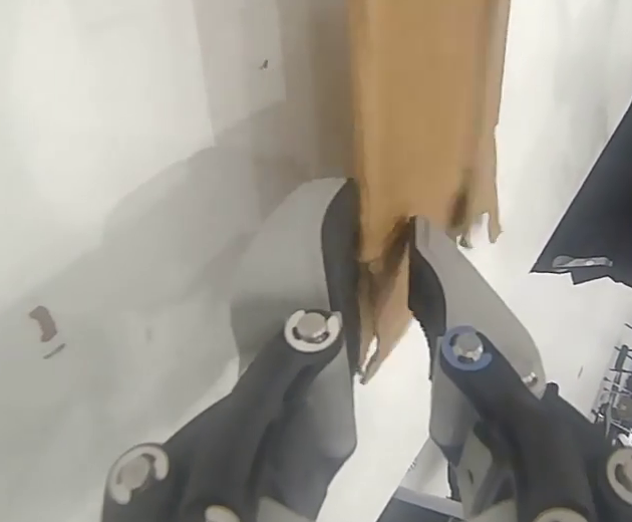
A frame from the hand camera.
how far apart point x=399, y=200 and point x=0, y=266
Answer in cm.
roughly 9.1 cm
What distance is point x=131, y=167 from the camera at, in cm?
roughly 10.8 cm
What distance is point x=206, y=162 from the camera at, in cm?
roughly 11.9 cm
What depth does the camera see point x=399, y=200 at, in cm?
roughly 13.3 cm
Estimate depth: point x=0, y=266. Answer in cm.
roughly 9.6 cm
